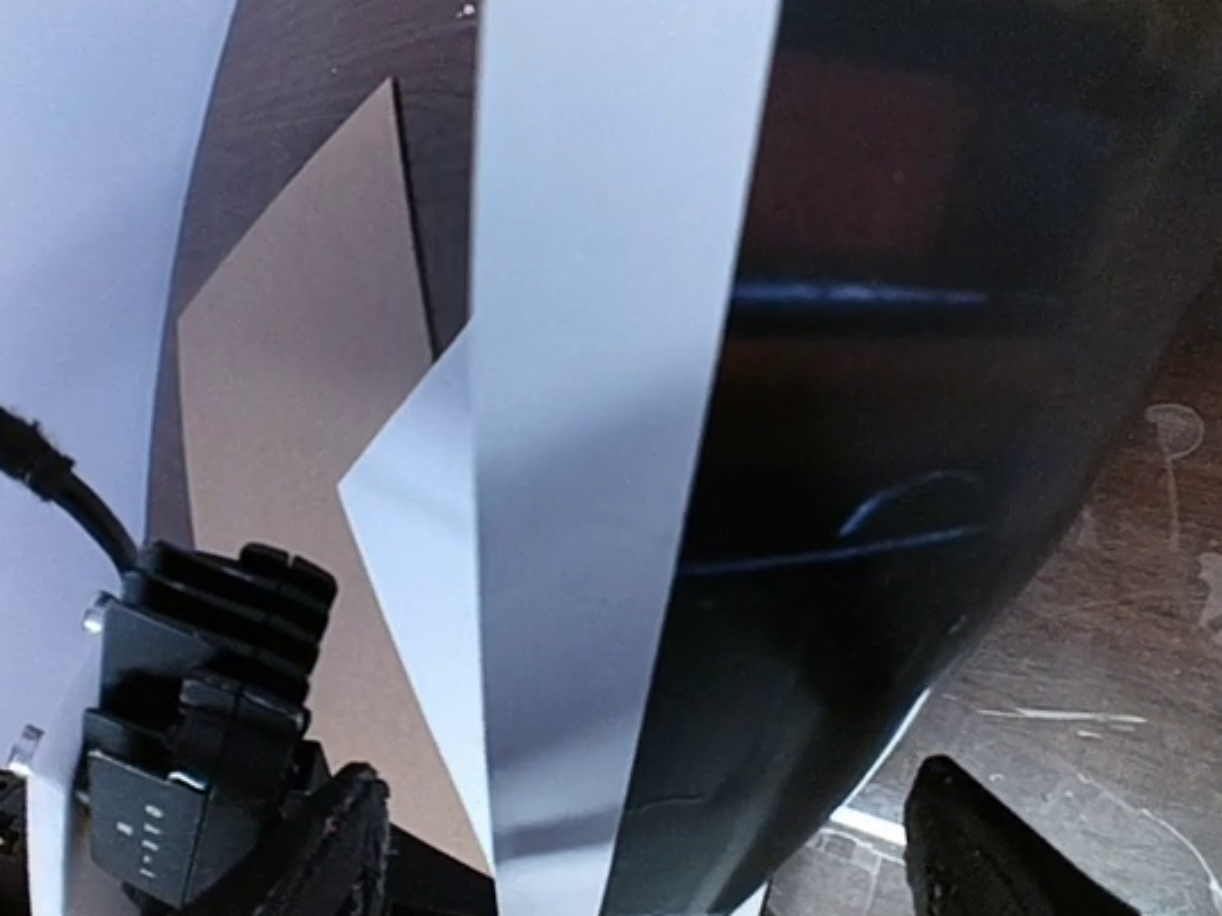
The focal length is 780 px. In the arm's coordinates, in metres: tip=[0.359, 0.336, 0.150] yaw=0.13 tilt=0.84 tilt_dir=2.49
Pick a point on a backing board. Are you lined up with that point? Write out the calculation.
Backing board: at (293, 359)
Going straight down, the gripper lands at: (647, 812)
Error right in the picture ≈ -0.343 m
Error up in the picture ≈ 0.123 m
Picture right, in the arm's axes = (cos(yaw), sin(yaw)) = (cos(0.13), sin(0.13)) = (0.992, 0.130)
Picture up, in the arm's axes = (-sin(yaw), cos(yaw)) = (-0.130, 0.992)
Move = error right * picture right + error up * picture up = -0.343 * (0.992, 0.130) + 0.123 * (-0.130, 0.992) = (-0.356, 0.077) m
New position = tip + move = (0.359, 0.336) + (-0.356, 0.077) = (0.003, 0.413) m
Distance to move = sqrt((-0.356)^2 + 0.077^2) = 0.364 m
Lined up (within 0.02 m)? 0.364 >= 0.02, so no
